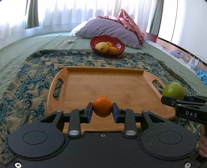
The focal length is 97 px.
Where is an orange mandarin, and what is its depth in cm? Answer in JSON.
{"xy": [102, 106], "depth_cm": 13.8}
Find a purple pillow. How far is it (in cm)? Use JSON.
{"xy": [110, 28], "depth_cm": 86.2}
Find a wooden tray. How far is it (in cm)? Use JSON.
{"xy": [103, 84], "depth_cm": 31.0}
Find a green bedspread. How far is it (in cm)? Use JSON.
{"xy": [26, 45], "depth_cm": 69.3}
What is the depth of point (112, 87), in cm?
30.0
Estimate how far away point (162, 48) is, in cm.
113.9
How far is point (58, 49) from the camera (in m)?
0.58
